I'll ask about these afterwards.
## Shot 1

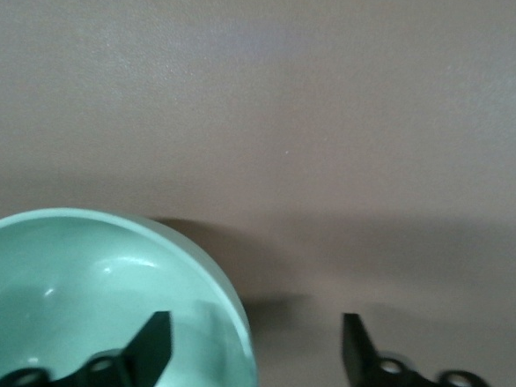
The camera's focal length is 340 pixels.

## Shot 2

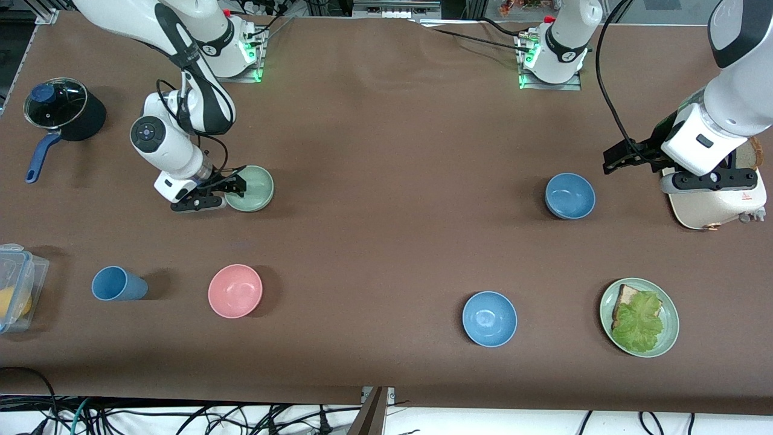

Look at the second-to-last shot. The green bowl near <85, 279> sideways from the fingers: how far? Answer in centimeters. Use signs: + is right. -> -8.9
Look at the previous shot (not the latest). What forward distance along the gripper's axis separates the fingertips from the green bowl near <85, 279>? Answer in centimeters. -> 1.2
